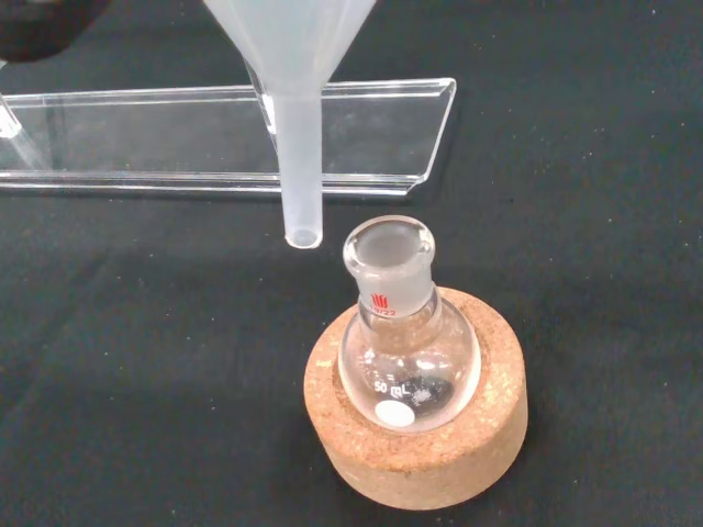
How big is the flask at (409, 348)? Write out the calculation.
Actual span ≈ 7.0 cm
Edge pixels: (409, 217), (409, 433)
Span in the image = 433 - 217 = 216 px
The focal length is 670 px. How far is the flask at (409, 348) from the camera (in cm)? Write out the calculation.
Depth = focal length × actual span / span in the image = 670 × 7.0 / 216 = 21.7 cm
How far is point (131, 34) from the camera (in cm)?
56.7
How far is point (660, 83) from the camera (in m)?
0.372
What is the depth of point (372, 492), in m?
0.228
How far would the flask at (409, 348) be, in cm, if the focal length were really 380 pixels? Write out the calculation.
Depth = focal length × actual span / span in the image = 380 × 7.0 / 216 = 12.3 cm
